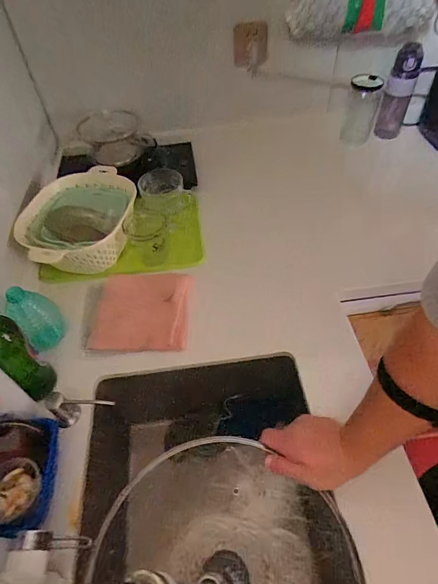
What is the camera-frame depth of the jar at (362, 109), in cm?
106.3
